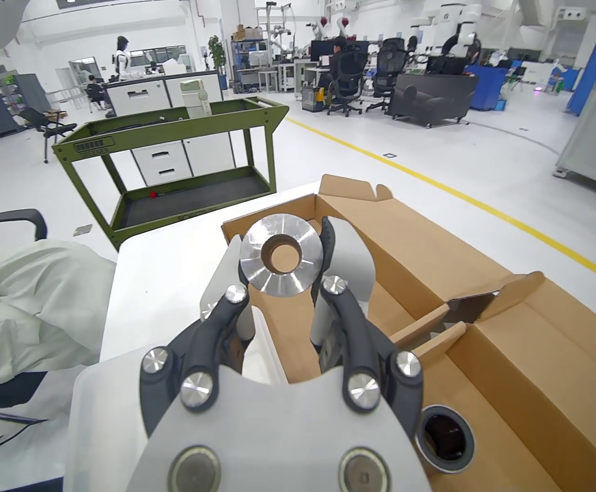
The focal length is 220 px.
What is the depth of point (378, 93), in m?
3.88
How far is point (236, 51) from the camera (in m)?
5.21
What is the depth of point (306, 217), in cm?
51.4
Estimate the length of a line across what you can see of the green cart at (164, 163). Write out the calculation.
Actual span: about 69.4 cm
Edges: (80, 194), (281, 121)
Span in the image = sqrt((281 - 80)^2 + (194 - 121)^2) = 214 px
